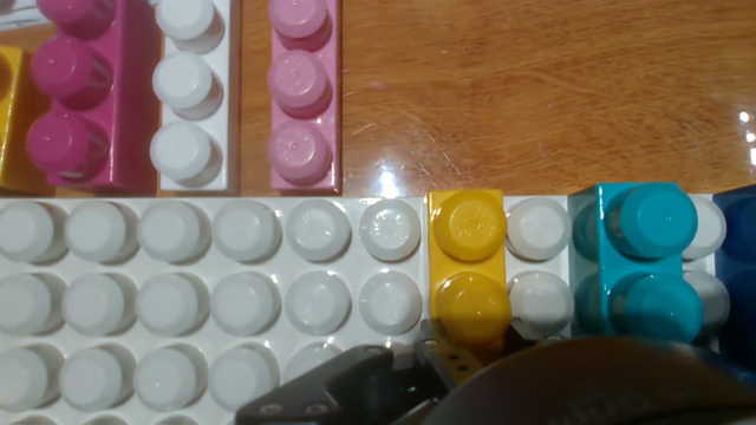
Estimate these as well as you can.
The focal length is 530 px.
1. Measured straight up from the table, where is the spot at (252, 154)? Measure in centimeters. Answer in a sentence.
Relative to the table, the height of the spot at (252, 154) is 0.0 centimeters.
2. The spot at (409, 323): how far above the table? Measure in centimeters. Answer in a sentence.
Measured up from the table, the spot at (409, 323) is at 3.2 centimeters.
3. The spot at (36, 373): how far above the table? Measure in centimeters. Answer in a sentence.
The spot at (36, 373) is 3.5 centimeters above the table.
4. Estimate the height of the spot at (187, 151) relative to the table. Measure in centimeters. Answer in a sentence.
Measured up from the table, the spot at (187, 151) is at 4.0 centimeters.
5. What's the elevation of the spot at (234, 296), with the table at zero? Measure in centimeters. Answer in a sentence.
Relative to the table, the height of the spot at (234, 296) is 3.4 centimeters.
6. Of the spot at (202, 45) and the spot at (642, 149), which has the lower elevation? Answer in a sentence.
Of the spot at (202, 45) and the spot at (642, 149), the spot at (642, 149) is lower.
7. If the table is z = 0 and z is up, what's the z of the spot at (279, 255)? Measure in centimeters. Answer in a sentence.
Relative to the table, the height of the spot at (279, 255) is 2.3 centimeters.
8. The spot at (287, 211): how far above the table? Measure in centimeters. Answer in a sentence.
Measured up from the table, the spot at (287, 211) is at 2.4 centimeters.
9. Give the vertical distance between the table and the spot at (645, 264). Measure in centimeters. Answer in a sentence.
The spot at (645, 264) is 6.1 centimeters above the table.
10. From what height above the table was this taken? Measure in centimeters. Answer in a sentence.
The camera is 26.5 centimeters above the table.
